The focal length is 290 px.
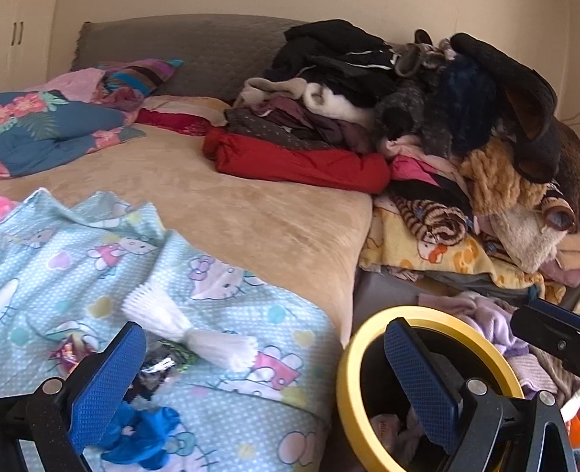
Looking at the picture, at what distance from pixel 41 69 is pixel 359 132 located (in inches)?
114.54

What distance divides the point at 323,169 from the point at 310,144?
110 mm

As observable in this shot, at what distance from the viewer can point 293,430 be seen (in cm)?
22.7

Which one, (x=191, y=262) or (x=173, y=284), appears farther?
(x=191, y=262)

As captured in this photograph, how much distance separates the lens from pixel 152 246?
1.261ft

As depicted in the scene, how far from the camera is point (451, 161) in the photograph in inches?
29.04

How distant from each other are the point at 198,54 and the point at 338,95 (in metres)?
0.938

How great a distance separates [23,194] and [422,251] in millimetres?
1051

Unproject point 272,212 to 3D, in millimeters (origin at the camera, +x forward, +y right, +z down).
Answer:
(603, -35, -48)

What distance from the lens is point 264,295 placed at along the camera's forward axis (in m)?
0.338

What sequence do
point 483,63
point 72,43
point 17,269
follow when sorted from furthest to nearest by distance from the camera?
1. point 72,43
2. point 483,63
3. point 17,269

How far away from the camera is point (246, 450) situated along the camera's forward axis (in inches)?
7.65

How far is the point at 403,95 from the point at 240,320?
766 millimetres

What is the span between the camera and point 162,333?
254mm

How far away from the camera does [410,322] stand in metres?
0.364

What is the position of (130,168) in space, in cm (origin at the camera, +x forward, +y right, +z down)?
(67.4, -41.2, -18.0)

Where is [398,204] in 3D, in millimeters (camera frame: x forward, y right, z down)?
(860, 333, -97)

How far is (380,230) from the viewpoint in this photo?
32.99 inches

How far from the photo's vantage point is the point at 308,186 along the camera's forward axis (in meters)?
0.766

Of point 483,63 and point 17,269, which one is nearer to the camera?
point 17,269

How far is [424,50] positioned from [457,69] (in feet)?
0.436

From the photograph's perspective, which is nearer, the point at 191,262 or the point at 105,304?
the point at 105,304

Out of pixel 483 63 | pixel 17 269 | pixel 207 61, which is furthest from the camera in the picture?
pixel 207 61
